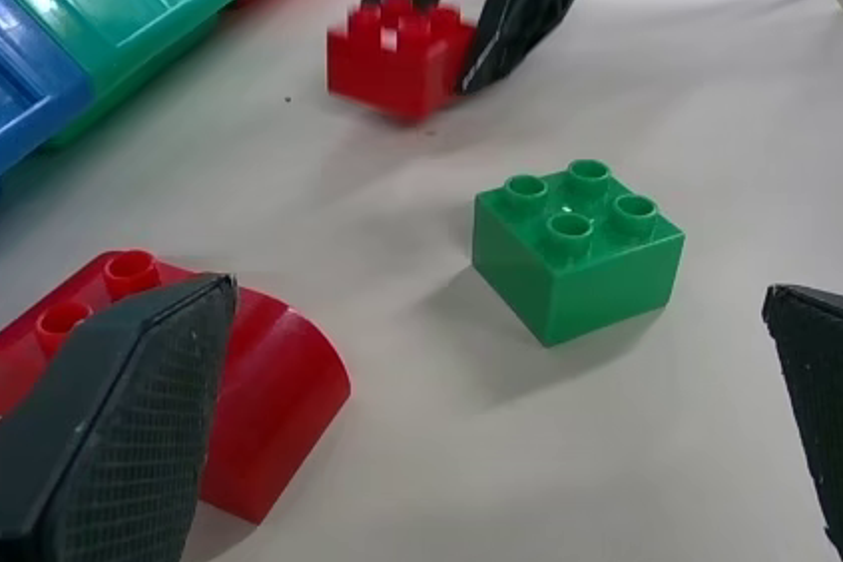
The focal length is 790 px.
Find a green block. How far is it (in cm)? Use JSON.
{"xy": [578, 254], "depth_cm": 15.2}
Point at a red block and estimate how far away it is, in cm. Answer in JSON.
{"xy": [397, 56], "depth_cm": 22.1}
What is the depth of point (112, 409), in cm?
6.6
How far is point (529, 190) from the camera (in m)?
0.171
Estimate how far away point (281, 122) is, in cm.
23.5
